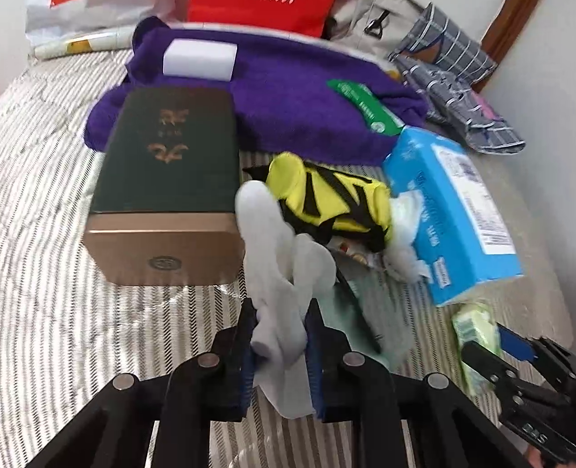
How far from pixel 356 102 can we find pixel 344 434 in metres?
0.346

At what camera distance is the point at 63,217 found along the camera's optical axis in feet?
0.512

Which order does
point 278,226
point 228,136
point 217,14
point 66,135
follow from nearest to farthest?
point 278,226
point 228,136
point 66,135
point 217,14

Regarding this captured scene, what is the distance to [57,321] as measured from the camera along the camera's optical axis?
0.123 m

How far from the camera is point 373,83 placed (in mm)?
352

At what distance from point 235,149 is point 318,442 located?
0.592 ft

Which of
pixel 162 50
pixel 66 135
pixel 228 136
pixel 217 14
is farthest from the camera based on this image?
pixel 217 14

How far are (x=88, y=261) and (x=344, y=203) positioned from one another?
0.183 metres

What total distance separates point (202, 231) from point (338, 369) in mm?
77

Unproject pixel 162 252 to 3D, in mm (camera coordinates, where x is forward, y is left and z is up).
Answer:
(122, 59, -9)

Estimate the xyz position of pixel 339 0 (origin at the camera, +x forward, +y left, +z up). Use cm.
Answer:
(36.4, -9.8, 42.0)

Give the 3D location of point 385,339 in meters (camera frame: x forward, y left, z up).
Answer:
(0.181, -0.070, -0.075)

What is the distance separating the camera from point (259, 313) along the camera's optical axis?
0.362 feet

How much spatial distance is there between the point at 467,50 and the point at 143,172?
0.597 metres

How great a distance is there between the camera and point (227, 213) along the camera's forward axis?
0.122m

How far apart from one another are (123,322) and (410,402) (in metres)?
0.152

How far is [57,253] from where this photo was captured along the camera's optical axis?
0.466 feet

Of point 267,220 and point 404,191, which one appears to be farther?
point 404,191

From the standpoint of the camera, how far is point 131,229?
10.5cm

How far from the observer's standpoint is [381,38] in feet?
1.259

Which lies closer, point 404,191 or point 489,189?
point 404,191

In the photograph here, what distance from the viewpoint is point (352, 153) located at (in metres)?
0.252

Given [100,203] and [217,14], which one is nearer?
[100,203]
